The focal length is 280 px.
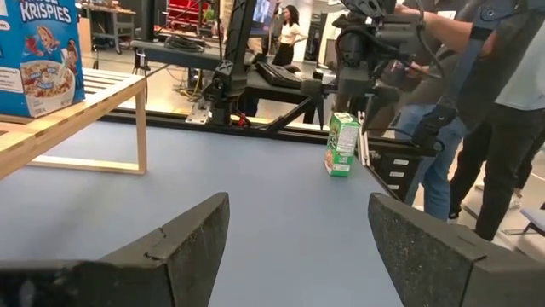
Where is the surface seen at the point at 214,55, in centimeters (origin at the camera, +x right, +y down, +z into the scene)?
(-22.8, -37.9, 103.4)

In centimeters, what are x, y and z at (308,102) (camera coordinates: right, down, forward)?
(8.8, -13.9, 71.8)

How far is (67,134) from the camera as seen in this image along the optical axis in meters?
0.238

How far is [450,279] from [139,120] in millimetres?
466

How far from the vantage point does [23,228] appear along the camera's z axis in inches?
12.98

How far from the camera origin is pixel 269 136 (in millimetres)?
736

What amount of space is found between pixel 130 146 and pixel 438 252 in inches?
23.71

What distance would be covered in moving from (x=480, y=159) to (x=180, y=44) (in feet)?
6.059

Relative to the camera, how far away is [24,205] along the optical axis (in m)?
0.364

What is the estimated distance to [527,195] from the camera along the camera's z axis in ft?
8.576

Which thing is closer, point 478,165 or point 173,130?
point 173,130

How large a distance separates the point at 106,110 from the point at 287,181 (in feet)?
1.090

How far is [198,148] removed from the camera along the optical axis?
0.609 metres

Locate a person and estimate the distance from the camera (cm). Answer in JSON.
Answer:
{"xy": [502, 112], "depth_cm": 148.4}

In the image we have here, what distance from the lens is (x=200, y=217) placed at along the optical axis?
0.081 meters

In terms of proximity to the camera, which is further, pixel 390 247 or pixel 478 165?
pixel 478 165

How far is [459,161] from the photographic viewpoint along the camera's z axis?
5.925 feet

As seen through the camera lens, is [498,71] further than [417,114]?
No
